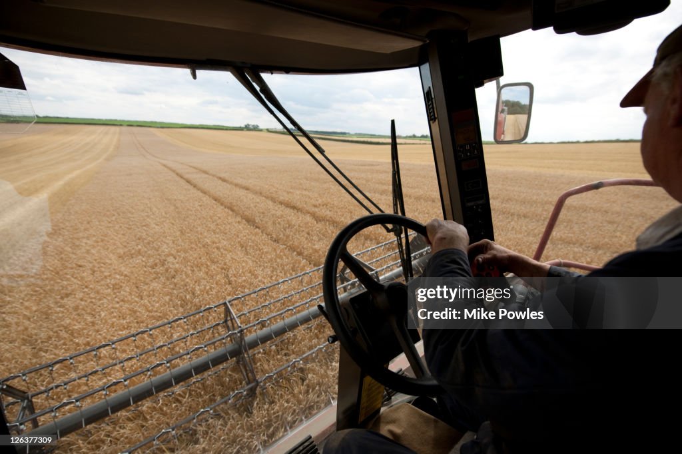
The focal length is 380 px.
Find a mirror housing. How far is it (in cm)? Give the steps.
Location: (513, 112)
Edge pixels: (507, 142), (519, 82)
Size in pixels = √((519 − 507)² + (142 − 82)²) = 61 px
True size ≈ 35.0 cm
Depth = focal length × true size ÷ size in pixels = 380 × 35.0 ÷ 61 = 218.0 cm
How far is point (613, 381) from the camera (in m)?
0.737
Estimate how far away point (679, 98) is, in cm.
84.3
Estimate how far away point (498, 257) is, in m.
1.586
